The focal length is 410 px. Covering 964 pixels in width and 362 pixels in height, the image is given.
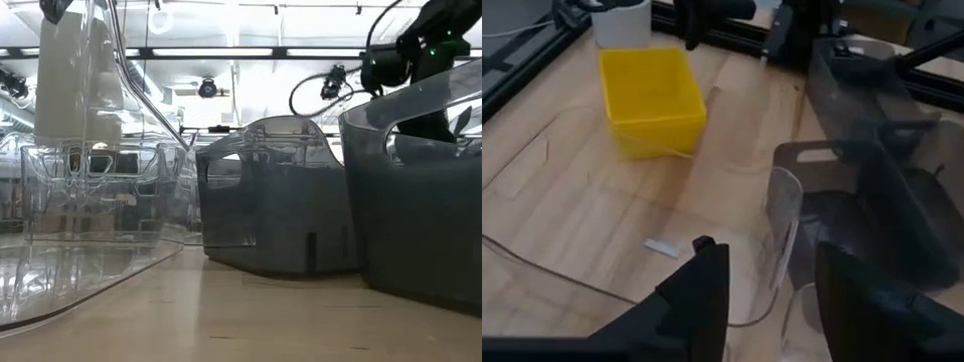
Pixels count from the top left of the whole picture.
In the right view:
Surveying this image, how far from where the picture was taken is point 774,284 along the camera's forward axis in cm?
42.5

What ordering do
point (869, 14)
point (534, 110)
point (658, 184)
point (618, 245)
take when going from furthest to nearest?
1. point (869, 14)
2. point (534, 110)
3. point (658, 184)
4. point (618, 245)

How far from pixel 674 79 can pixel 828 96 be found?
22.1 cm

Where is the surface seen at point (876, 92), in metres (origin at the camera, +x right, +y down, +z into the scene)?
(0.254, -0.146, 0.665)

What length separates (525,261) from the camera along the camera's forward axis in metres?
0.411

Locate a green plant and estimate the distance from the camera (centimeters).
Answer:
[623, 14], 63.7 centimeters

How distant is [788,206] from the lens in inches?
16.06

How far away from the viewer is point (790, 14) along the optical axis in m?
0.744

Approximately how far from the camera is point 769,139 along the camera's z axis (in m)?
0.582

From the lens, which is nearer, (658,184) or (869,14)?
(658,184)

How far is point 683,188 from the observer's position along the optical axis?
50.3cm

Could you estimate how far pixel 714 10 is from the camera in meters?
0.449

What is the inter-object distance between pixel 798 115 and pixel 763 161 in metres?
0.126

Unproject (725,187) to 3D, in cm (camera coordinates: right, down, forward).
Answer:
(0.4, 0.8, 51.2)

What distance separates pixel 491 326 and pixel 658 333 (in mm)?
378

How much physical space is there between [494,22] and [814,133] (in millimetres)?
2530

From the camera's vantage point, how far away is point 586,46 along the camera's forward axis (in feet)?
2.245

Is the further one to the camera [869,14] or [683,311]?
[869,14]
